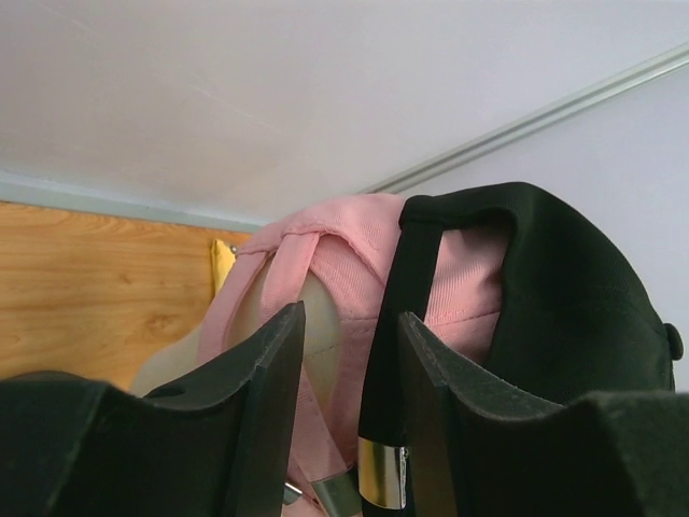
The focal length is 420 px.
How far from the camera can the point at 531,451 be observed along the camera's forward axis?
44mm

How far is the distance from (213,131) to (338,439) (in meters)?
0.440

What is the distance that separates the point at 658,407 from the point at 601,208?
809 millimetres

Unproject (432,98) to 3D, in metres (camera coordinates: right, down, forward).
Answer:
(0.114, -0.230, 0.589)

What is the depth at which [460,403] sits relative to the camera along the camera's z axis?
6.6cm

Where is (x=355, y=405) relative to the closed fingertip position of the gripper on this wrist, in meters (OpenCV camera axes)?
(0.002, 0.035, 0.007)

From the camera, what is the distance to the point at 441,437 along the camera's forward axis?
71 mm

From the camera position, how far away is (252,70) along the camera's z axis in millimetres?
417

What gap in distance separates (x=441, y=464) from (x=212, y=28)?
1.267 feet

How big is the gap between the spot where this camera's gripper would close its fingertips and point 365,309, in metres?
0.014

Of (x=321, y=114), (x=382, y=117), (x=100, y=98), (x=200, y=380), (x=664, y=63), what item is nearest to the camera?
(x=200, y=380)

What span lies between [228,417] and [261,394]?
0.017 meters

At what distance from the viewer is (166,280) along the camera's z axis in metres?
0.604

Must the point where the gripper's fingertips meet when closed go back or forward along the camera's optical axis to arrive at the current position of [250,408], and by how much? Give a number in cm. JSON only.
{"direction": "back", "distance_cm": 7.6}

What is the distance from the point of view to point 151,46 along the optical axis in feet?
1.148

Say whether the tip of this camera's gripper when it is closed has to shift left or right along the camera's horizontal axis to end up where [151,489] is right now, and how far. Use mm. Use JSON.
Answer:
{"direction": "left", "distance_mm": 21}

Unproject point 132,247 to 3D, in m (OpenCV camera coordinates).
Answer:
(-0.299, -0.021, 0.572)

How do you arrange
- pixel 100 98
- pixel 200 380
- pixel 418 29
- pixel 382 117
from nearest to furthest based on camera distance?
pixel 200 380 < pixel 100 98 < pixel 418 29 < pixel 382 117

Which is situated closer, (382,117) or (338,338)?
(338,338)

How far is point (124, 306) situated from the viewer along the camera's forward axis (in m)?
0.529

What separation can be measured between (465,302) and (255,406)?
11.2 centimetres

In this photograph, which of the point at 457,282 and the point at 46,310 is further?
the point at 46,310

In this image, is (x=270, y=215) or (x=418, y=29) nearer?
(x=418, y=29)

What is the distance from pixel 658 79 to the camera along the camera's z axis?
2.270 ft

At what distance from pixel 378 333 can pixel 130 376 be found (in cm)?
46.0

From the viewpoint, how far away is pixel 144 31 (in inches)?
13.14

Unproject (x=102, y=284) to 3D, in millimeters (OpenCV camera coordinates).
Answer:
(-306, 28, 514)
